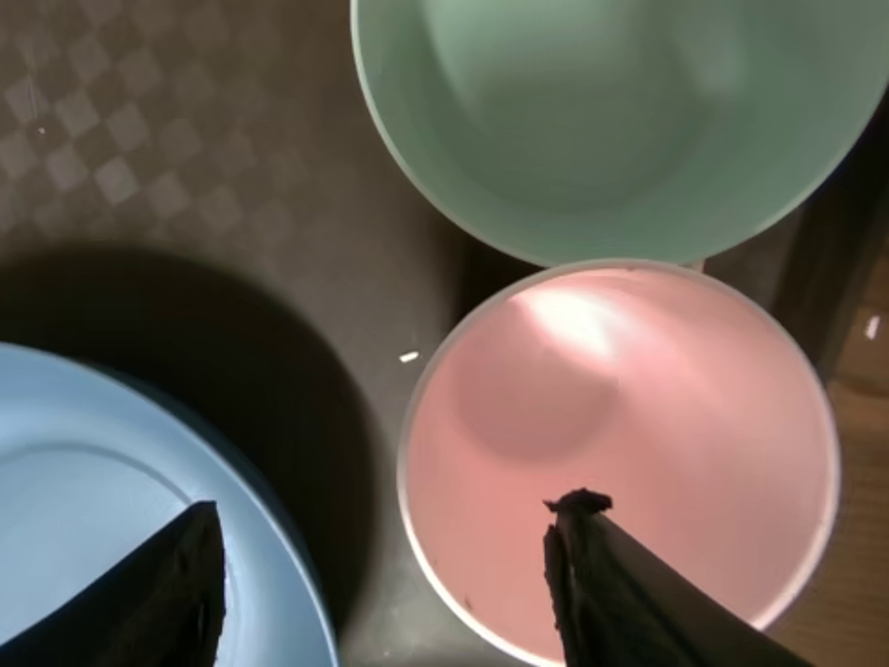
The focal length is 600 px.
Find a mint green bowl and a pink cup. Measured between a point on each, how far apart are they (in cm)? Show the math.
Mint green bowl: pixel (613, 128), depth ≈ 18.1 cm
Pink cup: pixel (617, 382), depth ≈ 18.4 cm
Offset across the image ≈ 7.7 cm
Depth offset = 18.4 − 18.1 = 0.3 cm
Straight-line distance = √(offset across the image² + depth offset²) = √(7.7² + 0.3²) = 7.7 cm
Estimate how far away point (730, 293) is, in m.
0.106
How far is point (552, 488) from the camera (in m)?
0.189
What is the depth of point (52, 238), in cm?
19.9
